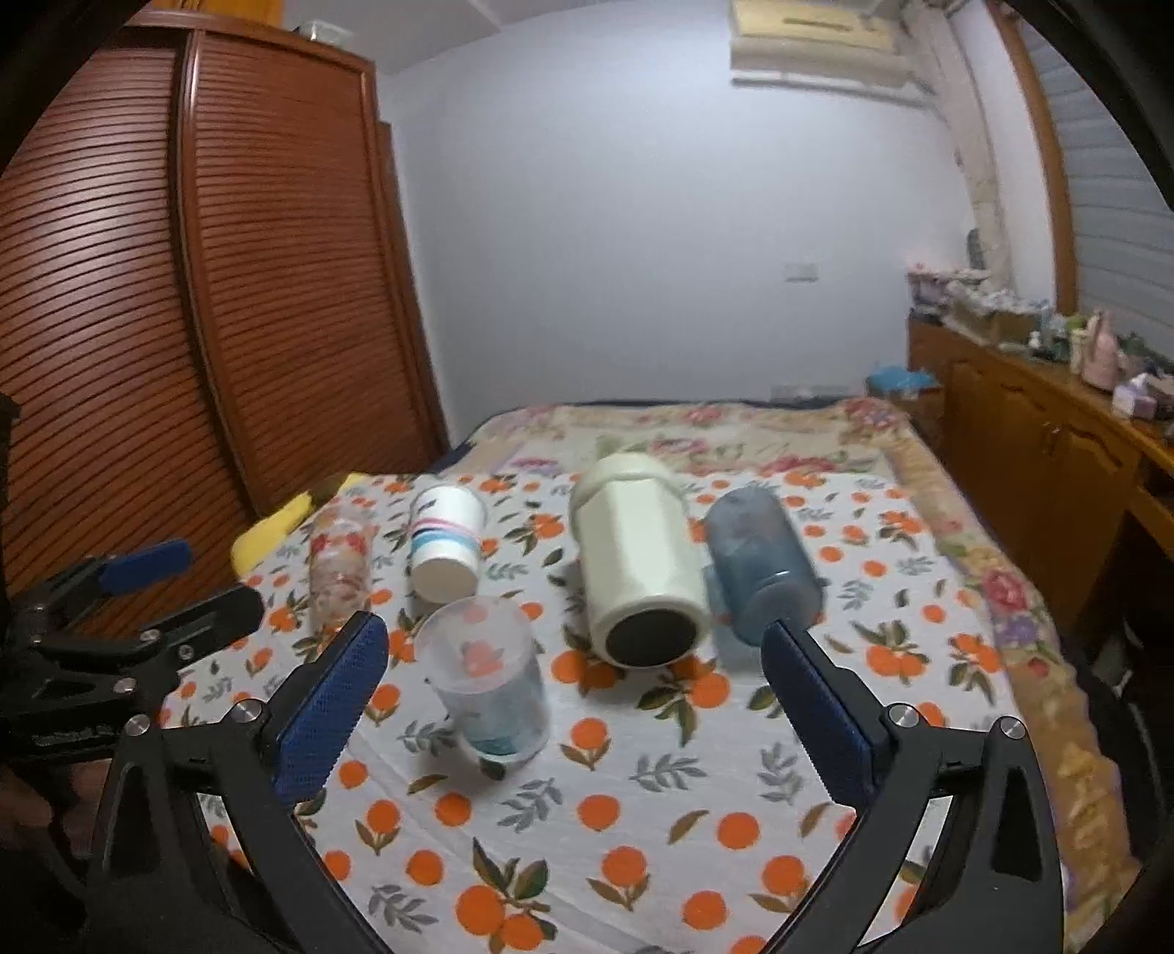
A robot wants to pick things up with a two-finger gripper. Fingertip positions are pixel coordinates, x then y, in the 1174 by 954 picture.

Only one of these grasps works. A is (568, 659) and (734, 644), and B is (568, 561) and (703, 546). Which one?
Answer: B

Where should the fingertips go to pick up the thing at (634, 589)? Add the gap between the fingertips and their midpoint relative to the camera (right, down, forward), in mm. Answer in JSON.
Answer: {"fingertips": [[567, 558], [703, 543]], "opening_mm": 90, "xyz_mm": [40, 42, 292]}

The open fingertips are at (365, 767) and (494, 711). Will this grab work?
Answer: No

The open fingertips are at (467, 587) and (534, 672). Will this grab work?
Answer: No

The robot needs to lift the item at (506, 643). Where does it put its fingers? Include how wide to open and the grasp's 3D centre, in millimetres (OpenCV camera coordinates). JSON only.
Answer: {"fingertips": [[413, 699], [557, 645]], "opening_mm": 80, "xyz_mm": [-45, 95, 212]}

